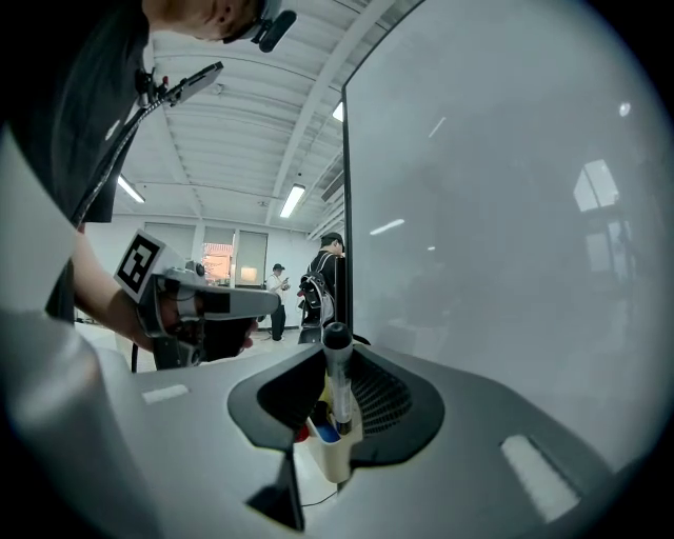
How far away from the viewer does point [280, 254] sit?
Around 3.83 m
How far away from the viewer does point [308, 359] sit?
Around 0.08 m
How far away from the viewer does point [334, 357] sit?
Around 0.09 m
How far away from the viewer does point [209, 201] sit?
Around 2.79 m
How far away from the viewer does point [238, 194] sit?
Around 2.72 m
